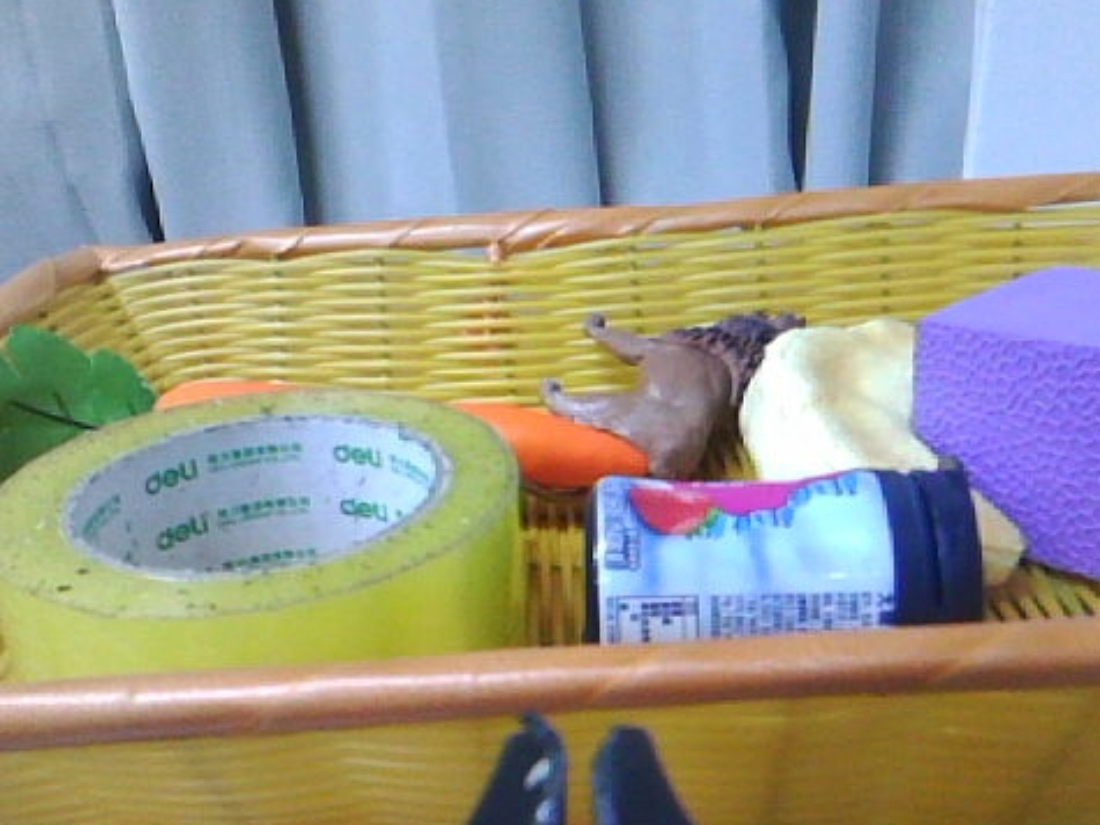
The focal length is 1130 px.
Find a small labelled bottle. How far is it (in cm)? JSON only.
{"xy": [867, 548], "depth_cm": 23.4}
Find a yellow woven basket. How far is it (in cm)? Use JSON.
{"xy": [1094, 717], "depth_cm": 16.6}
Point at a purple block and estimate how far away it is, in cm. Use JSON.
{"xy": [1082, 388], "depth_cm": 27.1}
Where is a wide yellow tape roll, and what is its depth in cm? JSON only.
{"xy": [290, 527], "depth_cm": 29.9}
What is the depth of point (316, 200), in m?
0.628
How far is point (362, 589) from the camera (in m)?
0.209
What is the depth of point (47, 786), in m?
0.180
